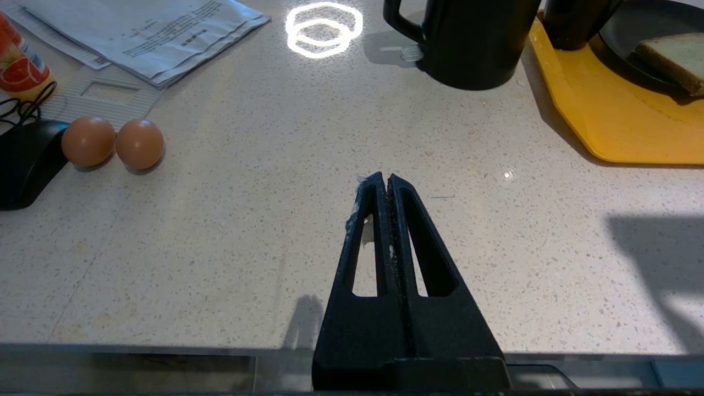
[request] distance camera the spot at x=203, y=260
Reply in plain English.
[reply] Seen from the camera, the spot at x=203, y=260 lies at a depth of 13.1in.
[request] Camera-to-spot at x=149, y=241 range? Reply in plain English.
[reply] The z-distance from the camera to the spot at x=149, y=241 is 13.5in.
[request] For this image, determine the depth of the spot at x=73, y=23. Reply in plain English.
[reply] Relative to the camera, the spot at x=73, y=23 sits at a depth of 20.6in.
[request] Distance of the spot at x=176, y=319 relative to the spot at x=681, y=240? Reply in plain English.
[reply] The Euclidean distance from the spot at x=681, y=240 to the spot at x=176, y=319 measures 18.8in.
